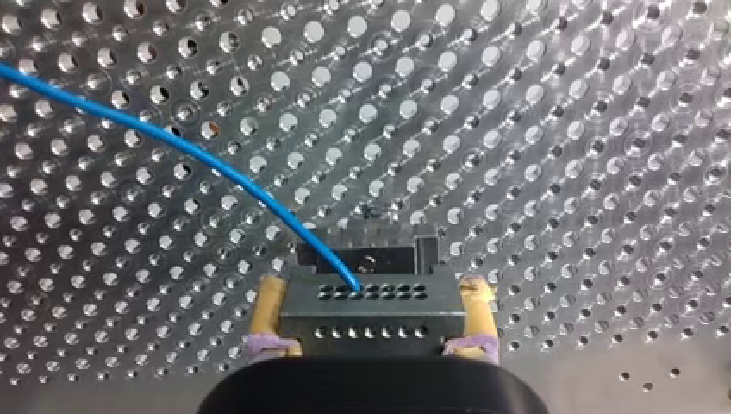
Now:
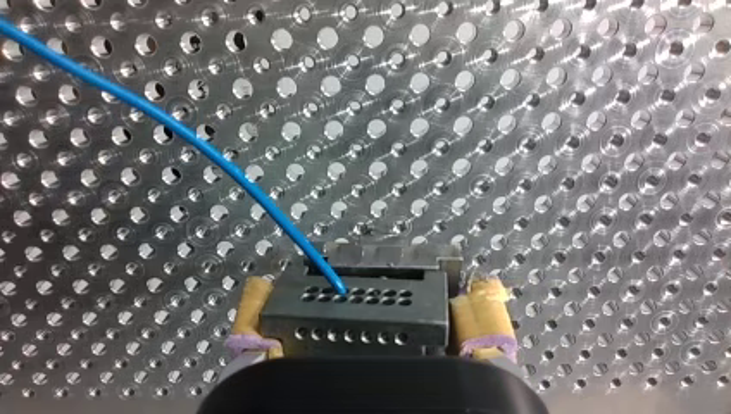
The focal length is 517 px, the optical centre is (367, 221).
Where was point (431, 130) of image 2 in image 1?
[420, 110]
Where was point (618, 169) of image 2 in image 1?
[603, 134]
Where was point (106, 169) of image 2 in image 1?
[121, 171]
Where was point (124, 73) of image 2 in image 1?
[130, 80]
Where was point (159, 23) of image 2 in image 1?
[157, 31]
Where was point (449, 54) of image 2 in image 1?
[430, 36]
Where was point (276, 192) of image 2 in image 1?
[280, 179]
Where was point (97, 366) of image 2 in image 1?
[132, 349]
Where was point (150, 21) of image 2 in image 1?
[149, 30]
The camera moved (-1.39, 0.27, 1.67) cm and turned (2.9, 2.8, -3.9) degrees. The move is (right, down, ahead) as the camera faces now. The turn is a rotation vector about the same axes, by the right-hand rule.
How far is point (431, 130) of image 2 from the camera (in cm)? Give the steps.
Match in image 1: (420, 110)
Lens distortion: small
Corrected for the turn = (420, 110) rotated by (-2.9, -2.8, 3.9) degrees = (401, 140)
Parallax in x = 401 - 431 = -30 px
Pixels from centre = 401 - 367 = 34 px
Depth = (focal length * move right - pixels from centre * move ahead) / parallax = (517 * (-1.39) - 34 * 1.67) / (-30) = (-718.63 - 56.78) / (-30) = -775.41 / (-30) = 25.8 cm
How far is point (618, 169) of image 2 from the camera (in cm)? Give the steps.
Match in image 1: (603, 134)
Lens distortion: small
Corrected for the turn = (603, 134) rotated by (-2.9, -2.8, 3.9) degrees = (576, 177)
Parallax in x = 576 - 618 = -42 px
Pixels from centre = 576 - 367 = 209 px
Depth = (focal length * move right - pixels from centre * move ahead) / parallax = (517 * (-1.39) - 209 * 1.67) / (-42) = (-718.63 - 349.03) / (-42) = -1067.66 / (-42) = 25.4 cm
